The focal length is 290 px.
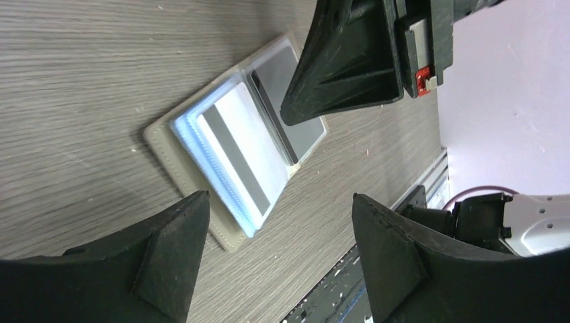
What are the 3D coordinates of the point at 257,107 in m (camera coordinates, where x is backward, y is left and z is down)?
(-0.209, 0.019, -0.040)

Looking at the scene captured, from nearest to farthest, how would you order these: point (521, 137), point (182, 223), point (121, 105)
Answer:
point (182, 223) < point (121, 105) < point (521, 137)

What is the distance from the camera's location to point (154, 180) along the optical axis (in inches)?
6.61

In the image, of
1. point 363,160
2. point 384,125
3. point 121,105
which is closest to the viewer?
point 121,105

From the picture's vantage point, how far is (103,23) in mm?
147

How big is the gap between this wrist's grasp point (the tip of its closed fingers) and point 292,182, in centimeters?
11.2

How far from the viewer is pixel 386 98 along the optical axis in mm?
181

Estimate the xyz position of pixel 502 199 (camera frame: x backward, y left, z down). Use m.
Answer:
(-0.359, -0.272, 0.045)

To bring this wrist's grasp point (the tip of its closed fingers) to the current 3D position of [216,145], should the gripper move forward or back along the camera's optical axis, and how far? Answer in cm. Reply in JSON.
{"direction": "forward", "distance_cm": 2.8}

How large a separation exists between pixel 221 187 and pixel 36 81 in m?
0.104

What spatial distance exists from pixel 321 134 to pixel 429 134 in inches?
15.23

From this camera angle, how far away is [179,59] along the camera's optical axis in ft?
0.586

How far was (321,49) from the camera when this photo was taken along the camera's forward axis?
0.532ft

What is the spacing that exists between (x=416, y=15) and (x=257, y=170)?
0.130 m

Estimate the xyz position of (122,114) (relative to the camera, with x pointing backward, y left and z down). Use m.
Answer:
(-0.155, 0.087, -0.026)

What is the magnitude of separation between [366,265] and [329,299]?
0.211 metres

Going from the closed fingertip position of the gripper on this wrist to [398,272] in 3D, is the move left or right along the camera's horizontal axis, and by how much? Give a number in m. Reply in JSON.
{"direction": "right", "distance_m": 0.037}

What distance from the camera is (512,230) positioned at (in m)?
0.330

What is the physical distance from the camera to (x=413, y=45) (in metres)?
0.145

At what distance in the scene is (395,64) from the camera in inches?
6.27

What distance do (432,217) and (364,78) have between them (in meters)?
0.317

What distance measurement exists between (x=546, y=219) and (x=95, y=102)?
42.4 cm

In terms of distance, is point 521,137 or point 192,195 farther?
point 521,137

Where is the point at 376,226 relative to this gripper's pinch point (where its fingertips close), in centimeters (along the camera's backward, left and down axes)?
(3.9, -3.7, 0.6)

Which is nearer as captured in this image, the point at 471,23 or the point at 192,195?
the point at 192,195

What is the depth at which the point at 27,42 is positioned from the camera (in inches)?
4.94

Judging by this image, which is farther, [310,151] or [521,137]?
[521,137]
